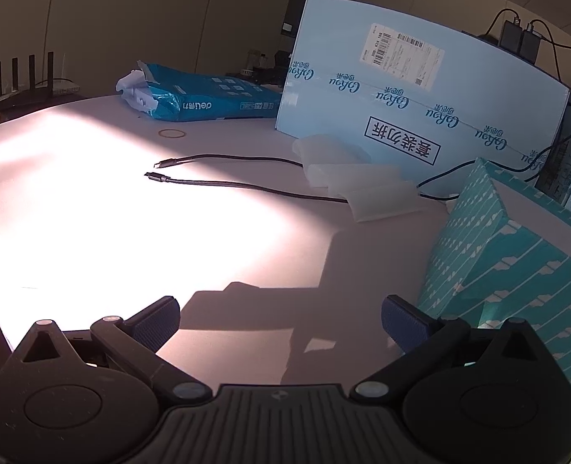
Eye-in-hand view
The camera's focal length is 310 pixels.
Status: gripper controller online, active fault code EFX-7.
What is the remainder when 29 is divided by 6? The remainder is 5.
Which would the camera see as farther away: the point at x=216, y=288 or the point at x=129, y=355? The point at x=216, y=288.
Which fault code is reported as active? EFX-7
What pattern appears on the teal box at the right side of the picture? Light diagonal stripes
How far is the blue paper pack located at x=214, y=98 from where the picture was taken? 0.528 meters.
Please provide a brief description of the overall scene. The photo shows a pale tabletop lit by a bright patch of light, with blue and teal packaging around its far and right sides. Thin black cables and some whitish translucent pieces lie on the surface. Black gripper parts are visible along the bottom edge.
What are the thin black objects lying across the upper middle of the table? Black cables
